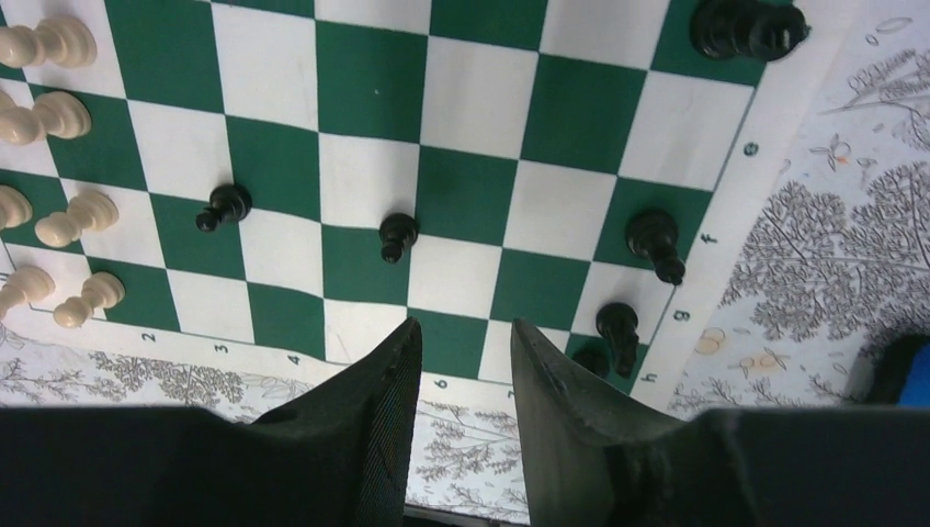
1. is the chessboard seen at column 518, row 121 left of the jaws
nope
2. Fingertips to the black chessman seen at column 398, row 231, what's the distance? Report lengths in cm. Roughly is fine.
6cm
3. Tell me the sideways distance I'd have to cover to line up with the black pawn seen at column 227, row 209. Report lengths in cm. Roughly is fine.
left 9cm
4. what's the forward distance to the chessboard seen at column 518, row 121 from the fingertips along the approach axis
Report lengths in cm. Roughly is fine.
7cm
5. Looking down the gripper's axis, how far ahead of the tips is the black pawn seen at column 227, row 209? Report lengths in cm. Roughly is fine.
5cm
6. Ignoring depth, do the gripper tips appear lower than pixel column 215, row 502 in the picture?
nope
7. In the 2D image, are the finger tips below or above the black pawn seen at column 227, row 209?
below
